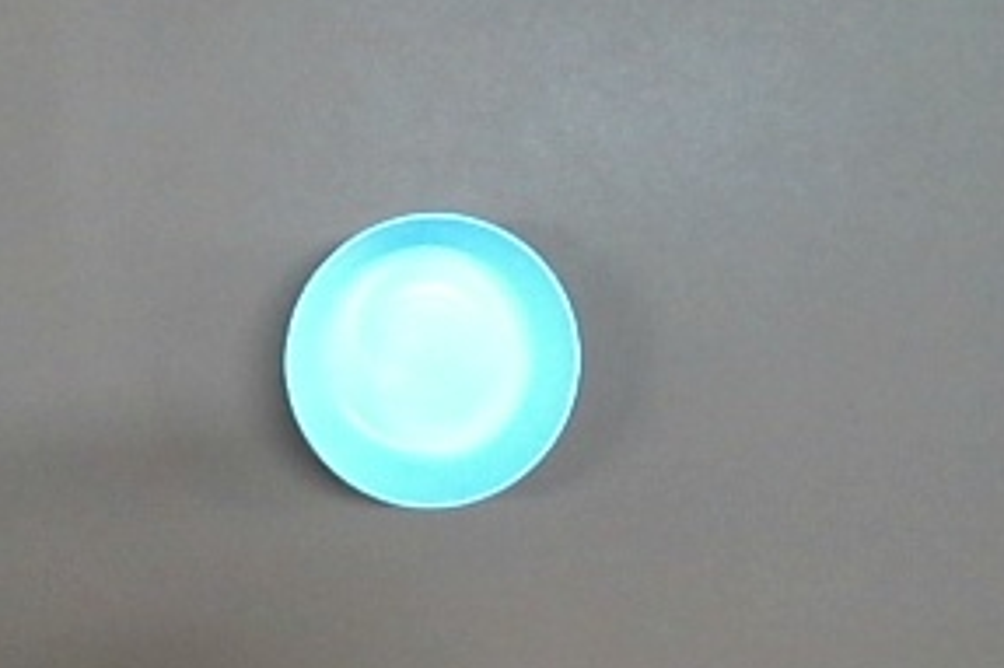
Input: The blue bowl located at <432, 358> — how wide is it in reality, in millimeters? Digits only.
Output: 126
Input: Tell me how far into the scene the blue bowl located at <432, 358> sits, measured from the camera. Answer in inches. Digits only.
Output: 23.3
